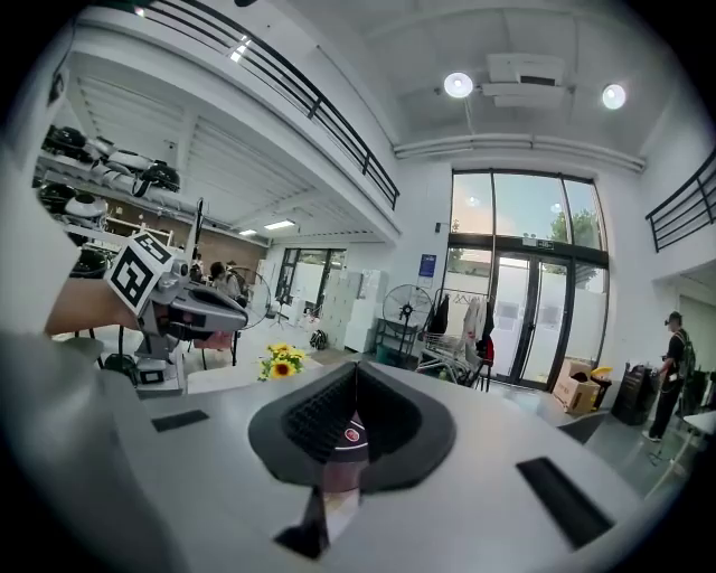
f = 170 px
Measured from the camera, the surface at (424, 284) is 3.2 m away.
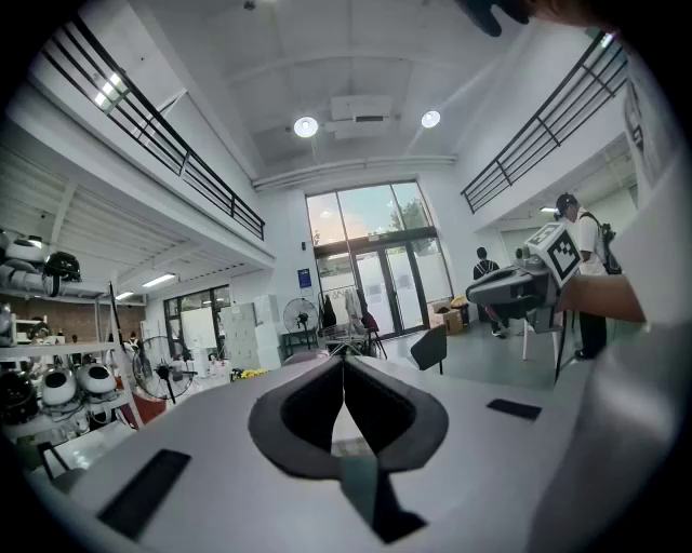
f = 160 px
Measured from the camera, the surface at (416, 354) is 1.3 m away.
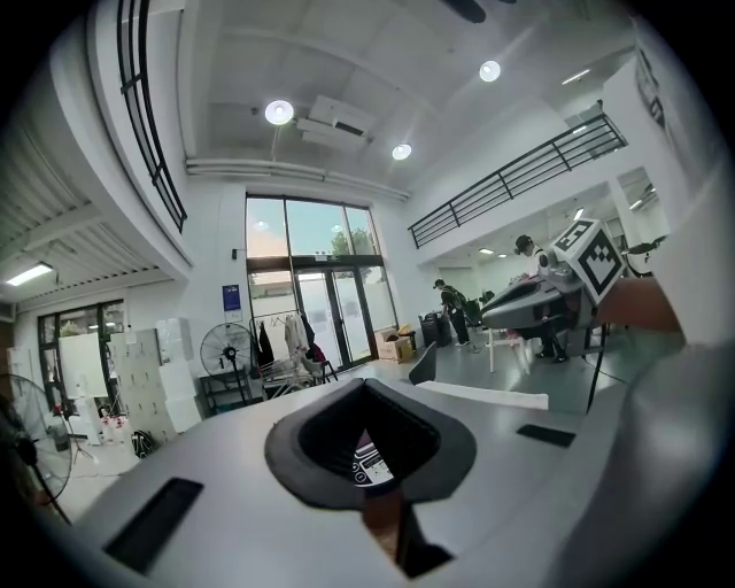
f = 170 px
Measured from the camera, the surface at (430, 349) is 1.3 m away.
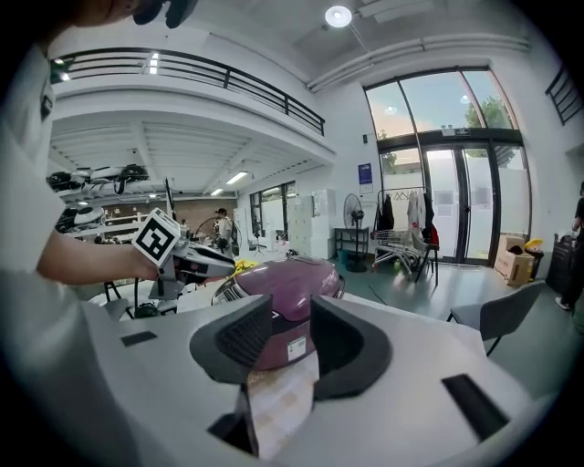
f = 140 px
Measured from the camera, the surface at (180, 203) is 4.4 m away.
